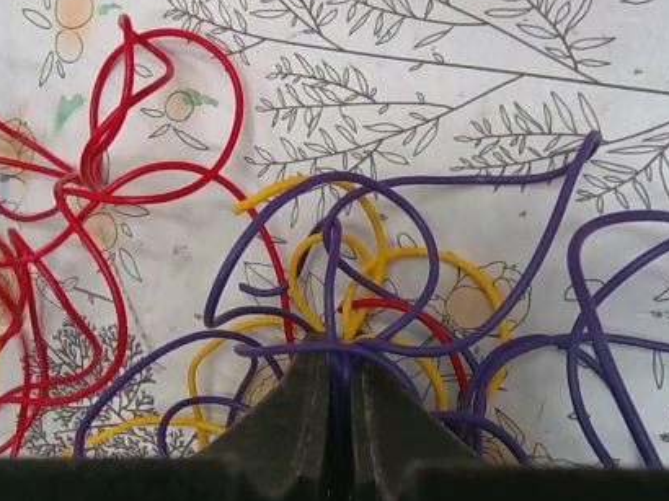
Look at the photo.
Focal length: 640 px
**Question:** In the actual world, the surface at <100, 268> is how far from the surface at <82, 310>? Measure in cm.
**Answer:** 1.4 cm.

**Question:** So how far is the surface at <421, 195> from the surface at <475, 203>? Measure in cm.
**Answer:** 1.2 cm.

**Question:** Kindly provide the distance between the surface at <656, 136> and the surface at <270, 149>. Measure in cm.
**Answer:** 8.6 cm.

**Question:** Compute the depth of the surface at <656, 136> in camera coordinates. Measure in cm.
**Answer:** 12.9 cm.

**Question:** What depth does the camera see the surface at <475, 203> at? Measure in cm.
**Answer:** 14.2 cm.

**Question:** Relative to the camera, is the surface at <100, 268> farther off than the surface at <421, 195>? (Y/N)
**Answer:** Y.

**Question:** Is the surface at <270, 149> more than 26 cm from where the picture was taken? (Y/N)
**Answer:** N.

